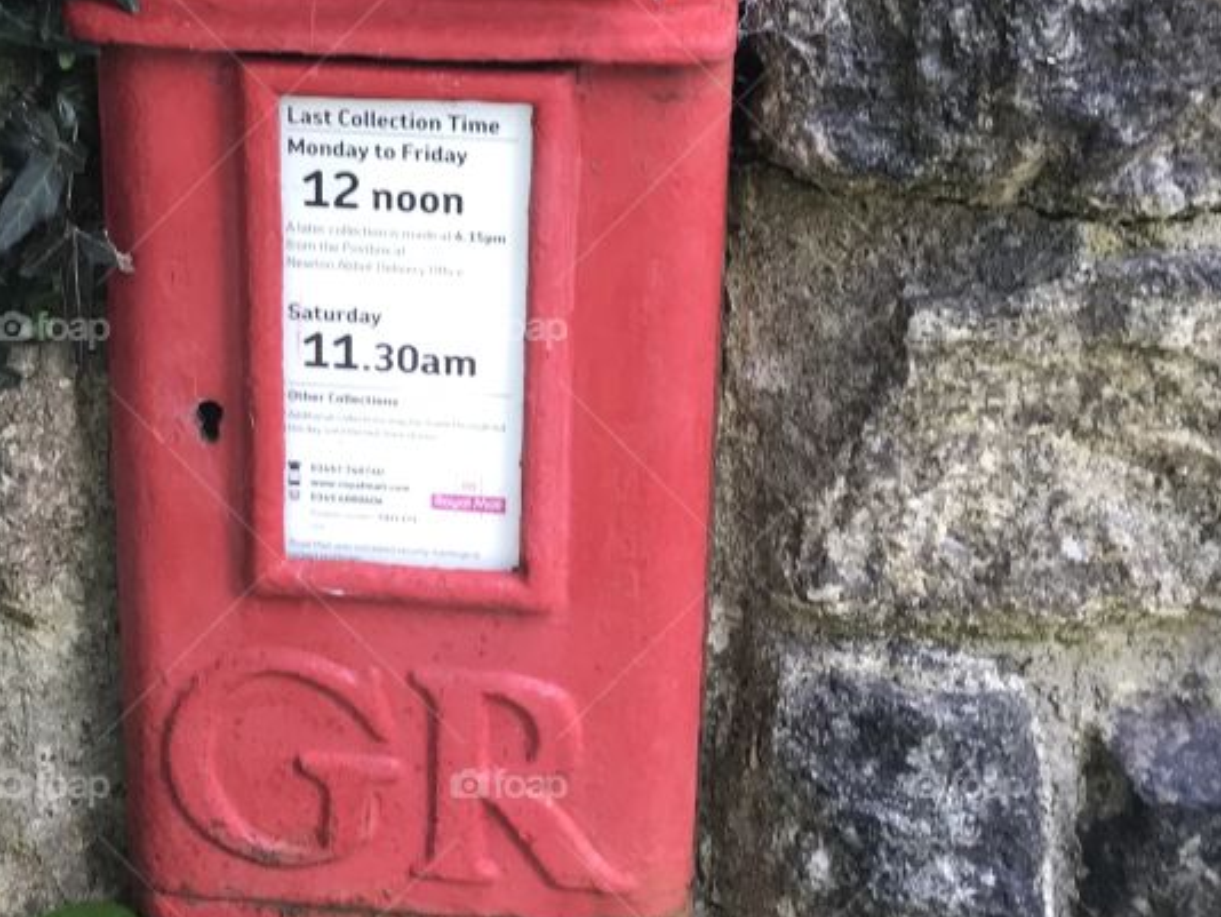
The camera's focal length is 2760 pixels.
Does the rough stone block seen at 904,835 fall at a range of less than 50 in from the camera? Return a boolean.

true

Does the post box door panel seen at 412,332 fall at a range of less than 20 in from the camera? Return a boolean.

false

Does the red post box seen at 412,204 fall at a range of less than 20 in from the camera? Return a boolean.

false

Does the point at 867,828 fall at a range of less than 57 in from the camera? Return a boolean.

true

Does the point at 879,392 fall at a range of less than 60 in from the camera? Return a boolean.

true

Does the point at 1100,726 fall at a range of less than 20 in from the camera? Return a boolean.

false

